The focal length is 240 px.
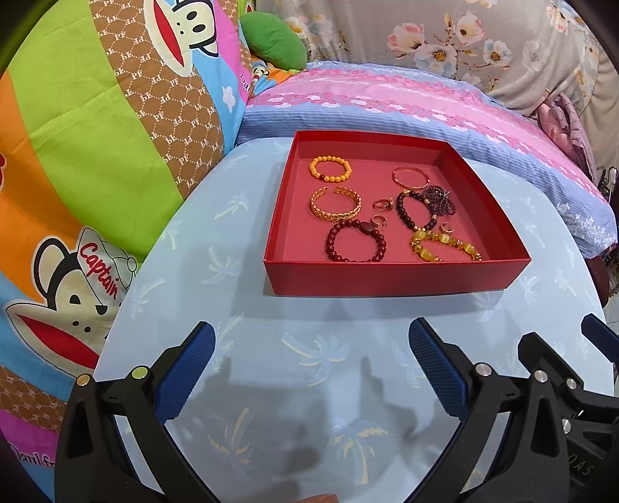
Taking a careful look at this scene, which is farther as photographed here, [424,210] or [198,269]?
[424,210]

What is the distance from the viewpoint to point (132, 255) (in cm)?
25.5

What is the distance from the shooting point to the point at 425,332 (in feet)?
0.306

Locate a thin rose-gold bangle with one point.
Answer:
[411,176]

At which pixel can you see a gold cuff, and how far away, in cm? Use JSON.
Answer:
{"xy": [336, 203], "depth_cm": 27.8}

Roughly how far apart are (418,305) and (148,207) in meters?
0.323

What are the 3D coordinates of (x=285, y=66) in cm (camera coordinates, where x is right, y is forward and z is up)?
(-8.8, 68.8, 69.0)

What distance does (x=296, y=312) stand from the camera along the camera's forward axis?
19.3 centimetres

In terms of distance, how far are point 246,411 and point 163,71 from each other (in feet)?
1.357

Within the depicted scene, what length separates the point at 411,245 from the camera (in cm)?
23.0

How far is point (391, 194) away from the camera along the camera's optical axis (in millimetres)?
289

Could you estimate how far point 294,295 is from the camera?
0.202m

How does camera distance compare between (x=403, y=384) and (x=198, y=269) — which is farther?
(x=198, y=269)

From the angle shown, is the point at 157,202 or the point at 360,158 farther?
the point at 360,158

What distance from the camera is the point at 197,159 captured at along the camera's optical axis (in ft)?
1.040

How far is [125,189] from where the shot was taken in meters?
0.213

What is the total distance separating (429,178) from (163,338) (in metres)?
0.391

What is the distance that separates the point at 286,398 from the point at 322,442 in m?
0.044

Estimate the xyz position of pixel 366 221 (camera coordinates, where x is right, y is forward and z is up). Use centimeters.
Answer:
(6.4, 25.9, 3.3)
